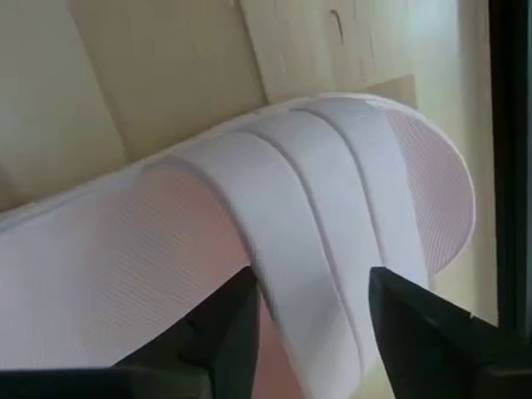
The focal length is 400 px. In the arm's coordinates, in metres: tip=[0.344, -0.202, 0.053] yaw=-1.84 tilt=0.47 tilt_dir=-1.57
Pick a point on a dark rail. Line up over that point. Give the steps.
Dark rail: pixel (515, 181)
Going straight down, the gripper lands at: (325, 283)
Error right in the image ≈ 0.158 m
Error up in the image ≈ 0.011 m
Image right, in the arm's axes = (cos(yaw), sin(yaw)) = (cos(-1.84), sin(-1.84)) = (-0.266, -0.964)
Image up, in the arm's axes = (-sin(yaw), cos(yaw)) = (0.964, -0.266)
Move = error right × image right + error up × image up = 0.158 × (-0.266, -0.964) + 0.011 × (0.964, -0.266) = (-0.031, -0.155) m
Target = tip + move = (0.344, -0.202) + (-0.031, -0.155) = (0.313, -0.357) m
Distance to move = √((-0.031)² + (-0.155)²) = 0.158 m
Lined up before moving (within 0.02 m)? 0.158 ≥ 0.02, so no
